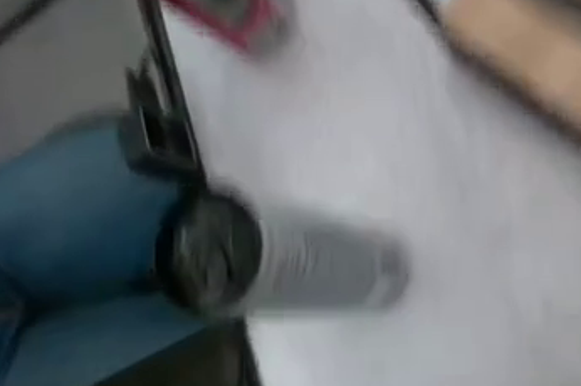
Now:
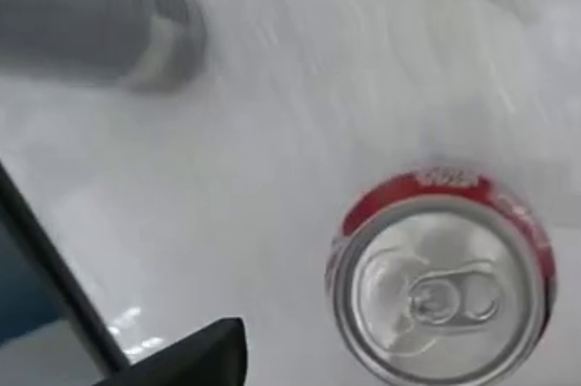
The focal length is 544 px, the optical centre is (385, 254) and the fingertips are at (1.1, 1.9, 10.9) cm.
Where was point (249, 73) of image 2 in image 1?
[436, 305]
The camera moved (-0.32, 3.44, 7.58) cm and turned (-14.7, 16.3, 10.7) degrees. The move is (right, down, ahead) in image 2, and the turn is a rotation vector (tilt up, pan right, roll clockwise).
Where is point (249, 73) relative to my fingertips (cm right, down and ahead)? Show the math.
Match in image 1: (436, 305)
Lens distortion: small
Without the rotation = (436, 305) rotated by (14.7, -16.3, -10.7) degrees = (275, 168)
Shift in y = 168 - 73 = 95 px
Pixels from centre = 168 - 254 = -86 px
Depth = (focal length × move down - pixels from centre × move ahead) / shift = (544 × 3.44 - (-86) × 7.58) / 95 = (1871.36 - (-651.88)) / 95 = 2523.24 / 95 = 26.6 cm
Right of the camera = (x - centre x) × depth / focal length = (249 - 385) × 26.6 / 544 = -6.7 cm
Down from the camera = (y - centre y) × depth / focal length = (73 - 254) × 26.6 / 544 = -8.9 cm
Offset = (right, down, depth) - fingertips = (-6.7, -8.9, 26.6) - (1.1, 1.9, 10.9) = (-7.8, -10.8, 15.7) cm
Between the fingers? no
